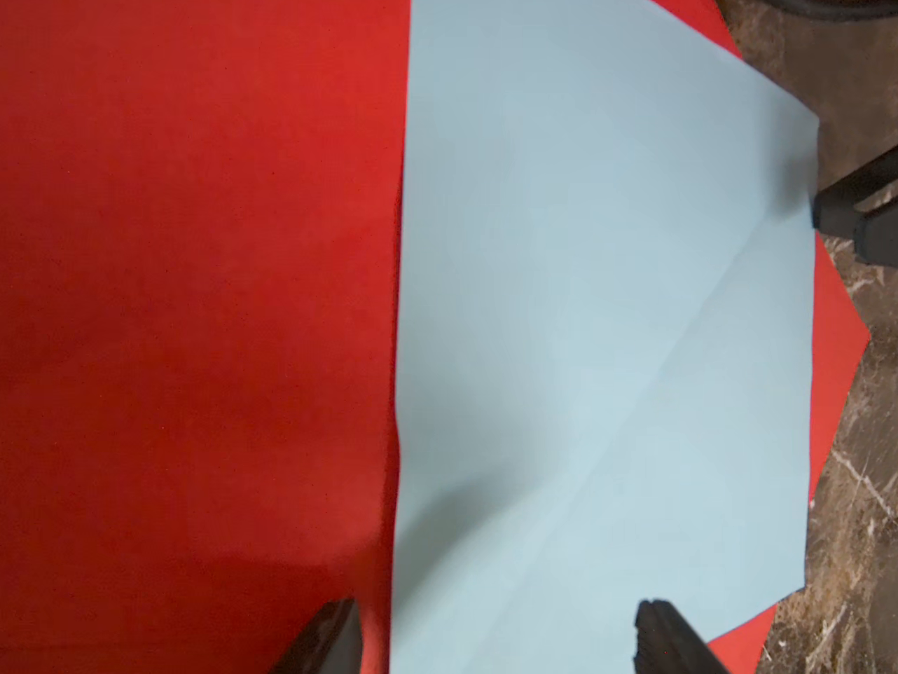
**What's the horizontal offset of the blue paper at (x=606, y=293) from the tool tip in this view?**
31 mm to the right

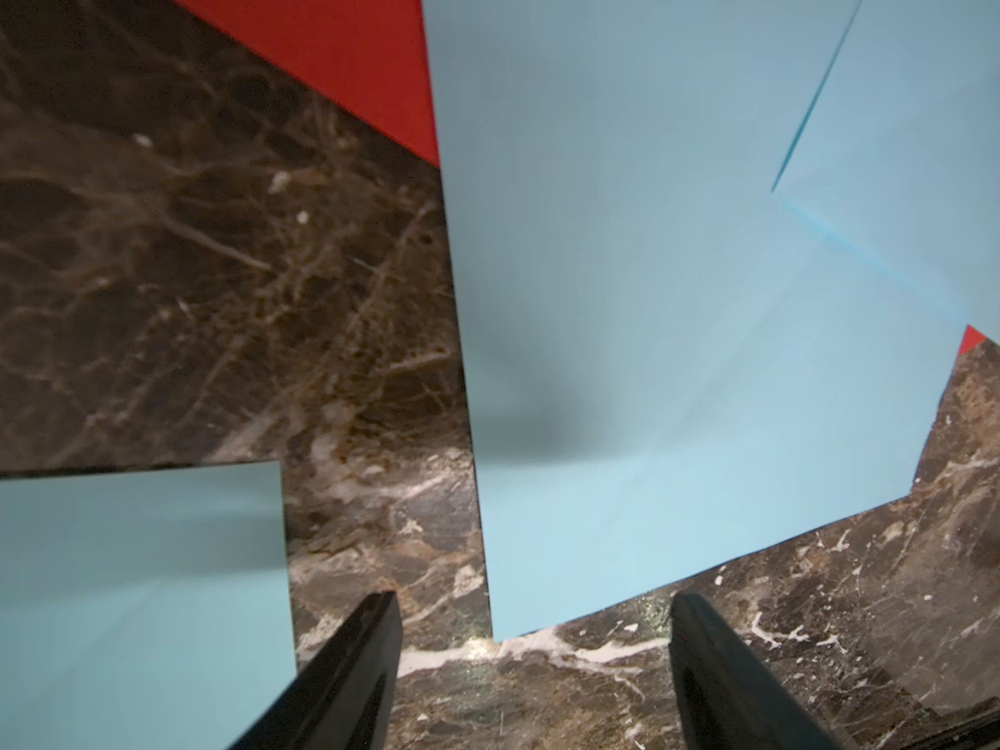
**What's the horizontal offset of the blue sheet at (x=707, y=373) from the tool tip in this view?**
51 mm to the right

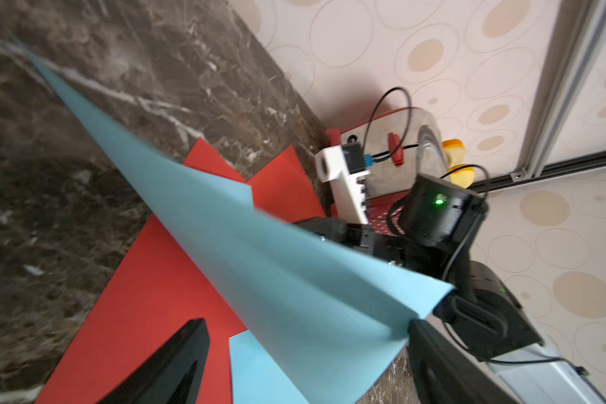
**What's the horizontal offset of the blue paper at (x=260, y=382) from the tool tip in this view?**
41 mm to the left

